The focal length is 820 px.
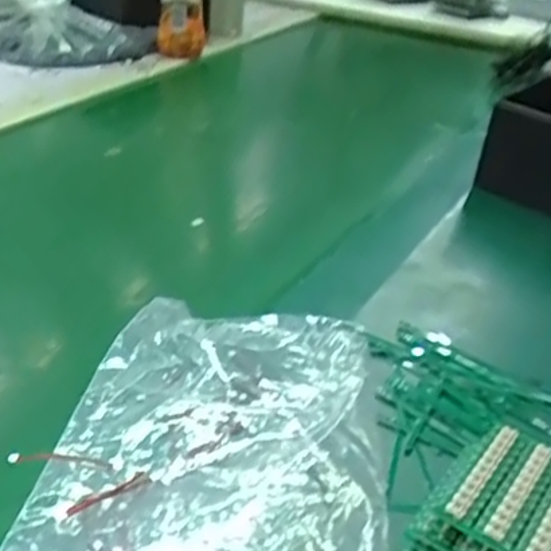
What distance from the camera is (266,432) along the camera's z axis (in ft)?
1.500

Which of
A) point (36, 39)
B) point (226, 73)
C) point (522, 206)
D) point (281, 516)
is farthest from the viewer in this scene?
point (226, 73)

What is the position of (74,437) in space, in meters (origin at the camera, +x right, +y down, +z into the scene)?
(-0.106, 0.086, 0.428)

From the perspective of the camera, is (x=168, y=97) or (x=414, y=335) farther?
(x=168, y=97)

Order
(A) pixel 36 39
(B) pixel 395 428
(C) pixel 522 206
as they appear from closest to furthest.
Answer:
(B) pixel 395 428 < (C) pixel 522 206 < (A) pixel 36 39

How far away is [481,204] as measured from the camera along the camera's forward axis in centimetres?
79.4

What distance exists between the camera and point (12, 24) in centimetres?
107.3

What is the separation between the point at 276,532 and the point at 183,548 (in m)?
0.047

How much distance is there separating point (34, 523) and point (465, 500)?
21.3 centimetres

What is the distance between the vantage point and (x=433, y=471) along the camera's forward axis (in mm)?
460

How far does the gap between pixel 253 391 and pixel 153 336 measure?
0.084m

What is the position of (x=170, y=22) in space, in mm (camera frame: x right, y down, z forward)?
(-146, -351, 1115)

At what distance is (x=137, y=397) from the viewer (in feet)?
1.547

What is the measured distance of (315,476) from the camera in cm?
43.7

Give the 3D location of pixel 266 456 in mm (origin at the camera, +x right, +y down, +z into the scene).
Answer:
(-5, 97, 440)

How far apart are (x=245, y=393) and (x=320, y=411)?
0.046 metres

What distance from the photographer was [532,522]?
411 millimetres

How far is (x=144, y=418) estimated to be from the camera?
0.454 metres

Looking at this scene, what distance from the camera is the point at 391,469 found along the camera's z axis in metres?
0.453

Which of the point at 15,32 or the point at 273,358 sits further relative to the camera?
the point at 15,32

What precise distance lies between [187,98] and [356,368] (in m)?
0.672

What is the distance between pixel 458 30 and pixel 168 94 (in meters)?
0.630

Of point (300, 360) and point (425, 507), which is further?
point (300, 360)
